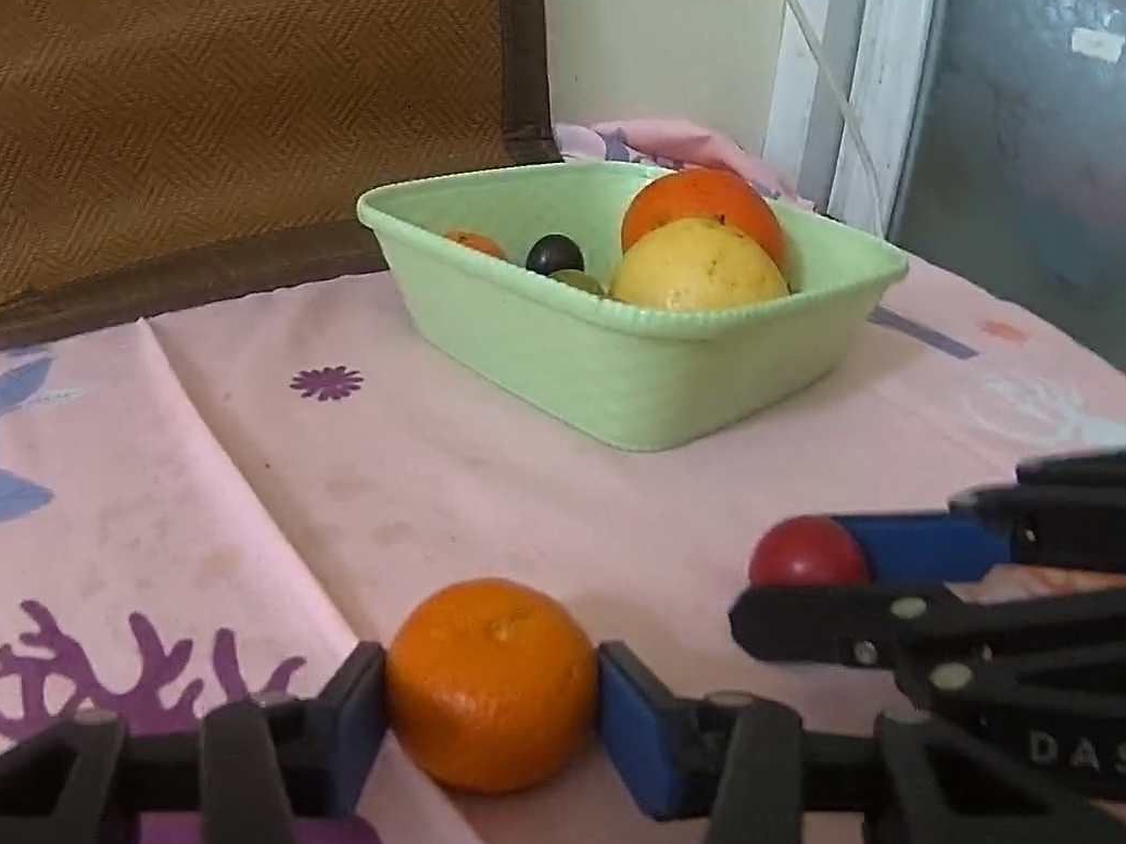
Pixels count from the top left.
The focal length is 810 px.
Prompt: I'm trying to figure out if the orange @ (491, 670) or the red fruit @ (805, 549) is closer to the camera. Which?
Response: the orange

Prompt: To grasp the orange @ (491, 670), what opening width is needed?
Response: 3.7 cm

Prompt: Find the depth of the light green tray.
Response: 22.6 cm

